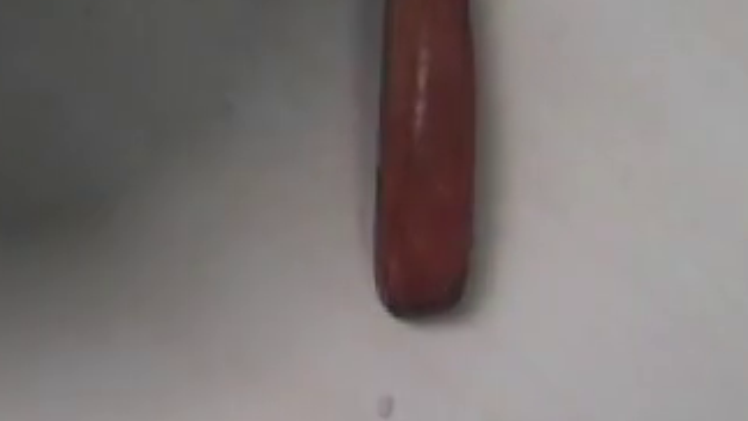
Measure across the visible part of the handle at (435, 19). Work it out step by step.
Actual span: about 1.3 cm
Opposite edges: (388, 18), (469, 21)
Span in pixels = sqrt((469 - 388)^2 + (21 - 18)^2) = 81 px
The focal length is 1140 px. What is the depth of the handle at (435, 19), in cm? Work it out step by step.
Depth = focal length * actual span / span in pixels = 1140 * 1.3 / 81 = 18.3 cm
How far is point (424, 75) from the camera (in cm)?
18.1
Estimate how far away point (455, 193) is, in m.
0.18
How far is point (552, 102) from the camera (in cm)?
19.2
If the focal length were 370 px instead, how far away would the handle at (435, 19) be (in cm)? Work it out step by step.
Depth = focal length * actual span / span in pixels = 370 * 1.3 / 81 = 5.9 cm
